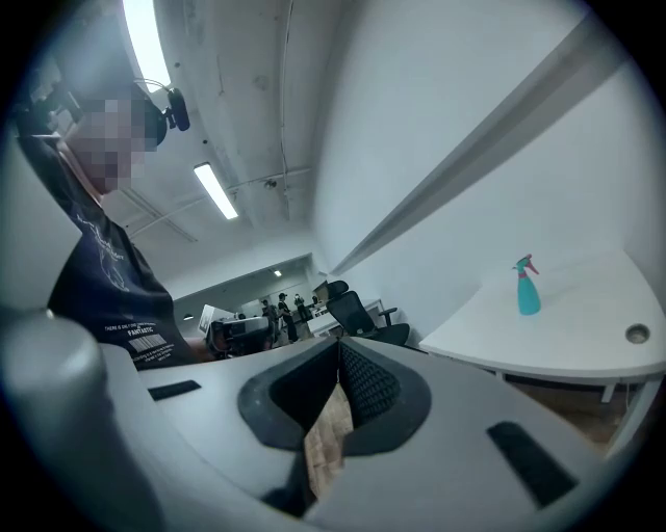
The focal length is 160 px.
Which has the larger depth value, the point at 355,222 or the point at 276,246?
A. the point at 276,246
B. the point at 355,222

A

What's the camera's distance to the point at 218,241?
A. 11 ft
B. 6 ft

A

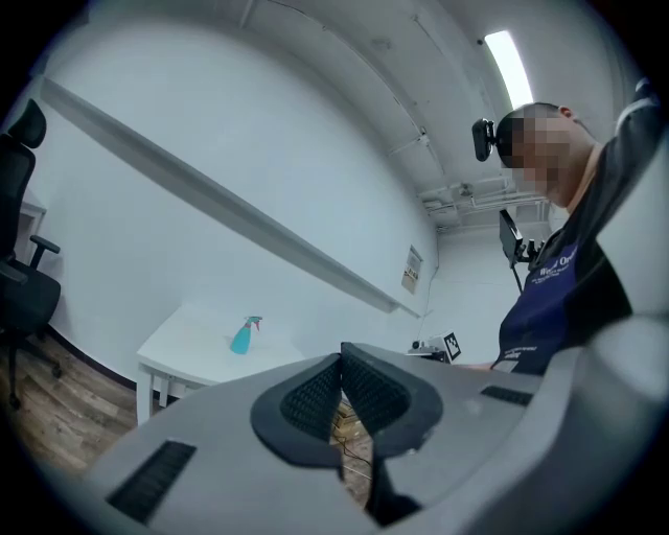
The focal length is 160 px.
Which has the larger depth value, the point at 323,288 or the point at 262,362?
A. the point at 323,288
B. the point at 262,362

A

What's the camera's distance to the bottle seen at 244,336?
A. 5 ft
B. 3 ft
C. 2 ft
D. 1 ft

C

